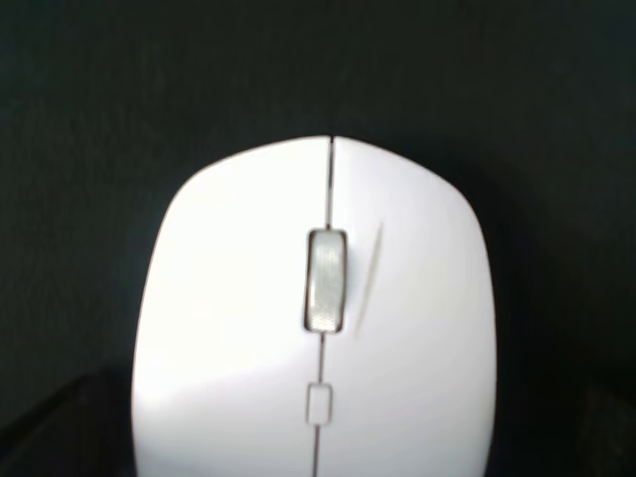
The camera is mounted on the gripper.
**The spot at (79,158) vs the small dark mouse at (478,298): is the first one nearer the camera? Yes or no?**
No small dark mouse in view, so I can't say.

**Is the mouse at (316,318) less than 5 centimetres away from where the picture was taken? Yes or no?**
no

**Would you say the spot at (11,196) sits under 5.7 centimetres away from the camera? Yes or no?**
no

